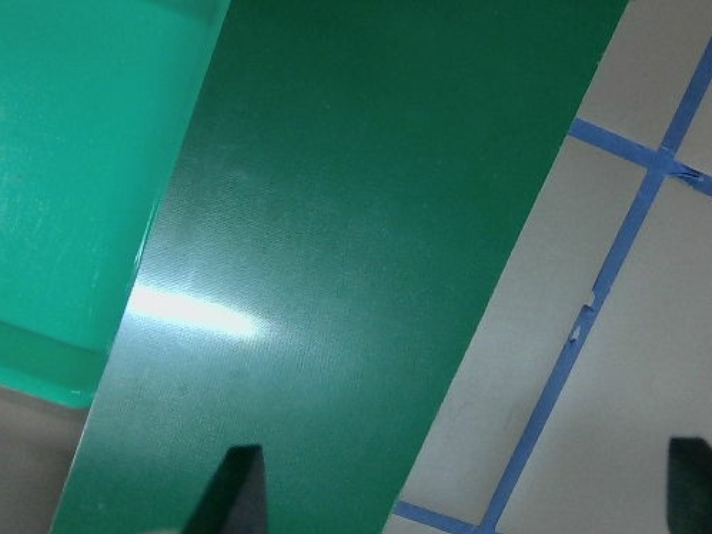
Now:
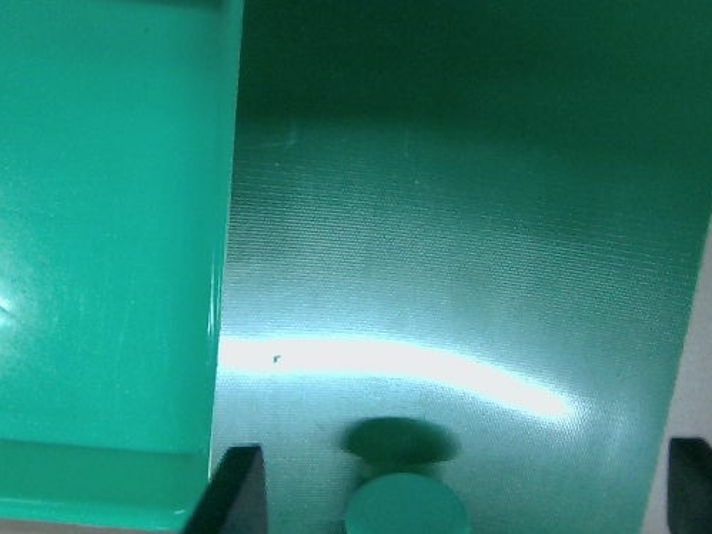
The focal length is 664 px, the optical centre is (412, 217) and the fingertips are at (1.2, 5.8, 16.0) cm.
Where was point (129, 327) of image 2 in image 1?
[74, 241]
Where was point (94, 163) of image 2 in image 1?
[80, 110]
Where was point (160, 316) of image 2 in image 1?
[100, 238]
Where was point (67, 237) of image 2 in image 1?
[43, 160]
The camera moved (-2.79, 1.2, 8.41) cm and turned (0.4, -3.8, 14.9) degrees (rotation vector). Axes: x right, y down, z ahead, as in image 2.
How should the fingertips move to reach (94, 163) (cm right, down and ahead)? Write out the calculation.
In image 1: (80, 110)
Lens distortion: small
With the camera's turn undone = (80, 110) rotated by (-0.4, 3.8, -14.9) degrees = (118, 198)
Disparity in y = 198 - 163 = 35 px
Pixels from centre = 198 - 217 = -19 px
Depth = (focal length * move down - pixels from centre * move ahead) / disparity = (664 * 1.2 - (-19) * 8.41) / 35 = (796.8 - (-159.79)) / 35 = 956.59 / 35 = 27.3 cm
Right of the camera = (x - centre x) * depth / focal length = (94 - 412) * 27.3 / 664 = -13.1 cm
Down from the camera = (y - centre y) * depth / focal length = (163 - 217) * 27.3 / 664 = -2.2 cm
Offset = (right, down, depth) - fingertips = (-13.1, -2.2, 27.3) - (1.2, 5.8, 16.0) = (-14.3, -8.0, 11.3) cm
Is that point where the fingertips would close? no
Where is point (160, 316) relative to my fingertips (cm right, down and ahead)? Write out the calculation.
In image 1: (100, 238)
Lens distortion: small
With the camera's turn undone = (100, 238) rotated by (-0.4, 3.8, -14.9) degrees = (167, 314)
Disparity in x = 167 - 160 = 7 px, too small to triangulate
Depth ≈ 28.2 cm
Right of the camera = (x - centre x) * depth / focal length = (160 - 412) * 28.2 / 664 = -10.7 cm
Down from the camera = (y - centre y) * depth / focal length = (316 - 217) * 28.2 / 664 = 4.2 cm
Offset = (right, down, depth) - fingertips = (-10.7, 4.2, 28.2) - (1.2, 5.8, 16.0) = (-11.9, -1.6, 12.2) cm
Is that point where the fingertips would close? no
